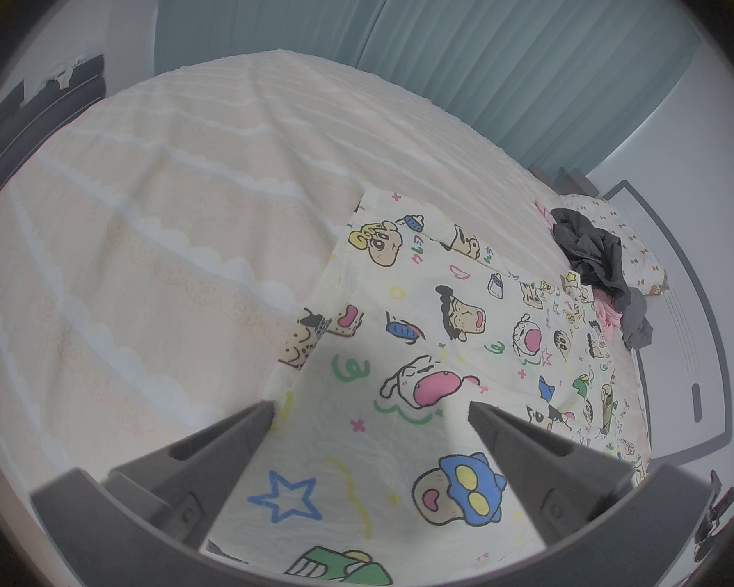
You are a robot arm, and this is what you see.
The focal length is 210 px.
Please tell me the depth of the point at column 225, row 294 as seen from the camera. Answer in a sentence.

The point at column 225, row 294 is at a depth of 0.107 metres.

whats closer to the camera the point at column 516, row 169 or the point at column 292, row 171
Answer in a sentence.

From the camera's viewpoint, the closer of the point at column 516, row 169 and the point at column 292, row 171 is the point at column 292, row 171.

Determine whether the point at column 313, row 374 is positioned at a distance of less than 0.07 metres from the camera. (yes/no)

No

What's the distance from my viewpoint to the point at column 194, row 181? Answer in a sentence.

From where the picture was taken, the point at column 194, row 181 is about 0.132 metres away.

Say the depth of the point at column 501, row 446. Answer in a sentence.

The z-distance from the camera to the point at column 501, row 446 is 0.062 metres.

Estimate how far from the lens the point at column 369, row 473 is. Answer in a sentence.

The z-distance from the camera to the point at column 369, row 473 is 0.074 metres.

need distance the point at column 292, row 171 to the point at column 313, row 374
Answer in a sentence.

Between the point at column 292, row 171 and the point at column 313, row 374, the distance is 0.165 metres.

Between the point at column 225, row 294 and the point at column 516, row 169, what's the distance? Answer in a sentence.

distance from the point at column 225, row 294 to the point at column 516, row 169 is roughly 1.029 metres

